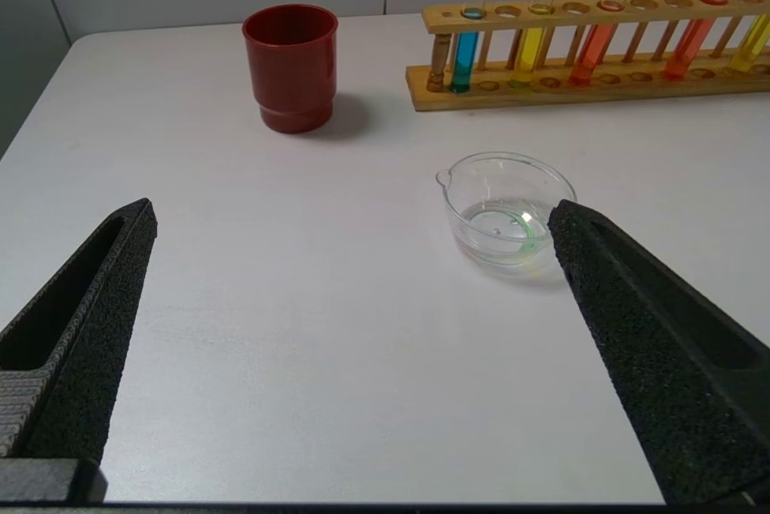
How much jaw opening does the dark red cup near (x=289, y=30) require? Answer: Around 7.3 cm, I'd say.
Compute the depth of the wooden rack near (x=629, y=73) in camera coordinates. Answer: Looks like 49.4 cm.
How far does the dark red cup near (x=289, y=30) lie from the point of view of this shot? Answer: I'd say 47.1 cm.
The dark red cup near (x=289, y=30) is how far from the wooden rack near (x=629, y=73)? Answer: They're about 33.4 cm apart.
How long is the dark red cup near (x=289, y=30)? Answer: My estimate is 11.5 cm.
